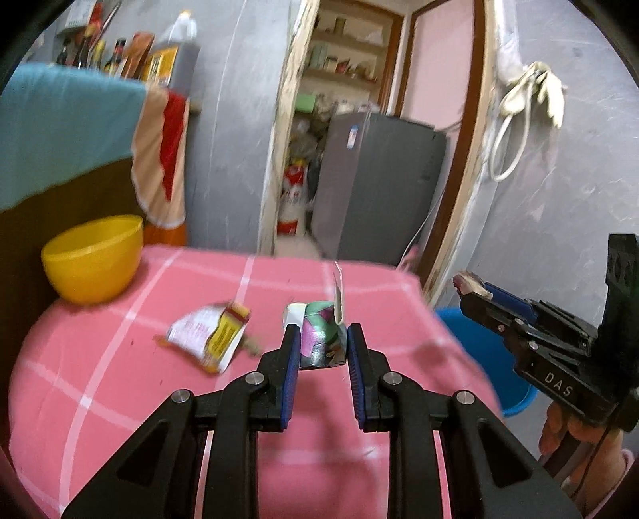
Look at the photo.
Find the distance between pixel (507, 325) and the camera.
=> 11.8 centimetres
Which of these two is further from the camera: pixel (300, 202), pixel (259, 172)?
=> pixel (300, 202)
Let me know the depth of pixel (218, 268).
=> 29.7 centimetres
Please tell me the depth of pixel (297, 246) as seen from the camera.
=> 153.8 centimetres
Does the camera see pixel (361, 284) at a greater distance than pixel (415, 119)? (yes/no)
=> no
